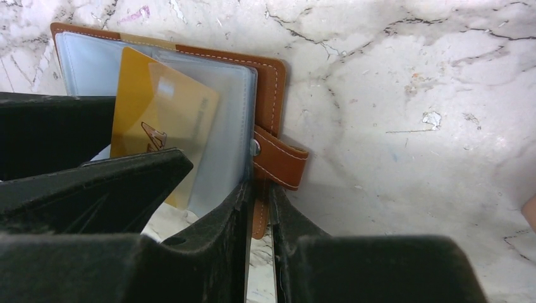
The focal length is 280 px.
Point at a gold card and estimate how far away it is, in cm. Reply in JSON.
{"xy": [166, 104], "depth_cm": 14.1}
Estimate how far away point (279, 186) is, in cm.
13.3
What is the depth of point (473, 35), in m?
0.09
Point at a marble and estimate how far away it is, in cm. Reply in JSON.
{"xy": [395, 61], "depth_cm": 10.6}
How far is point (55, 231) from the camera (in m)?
0.10
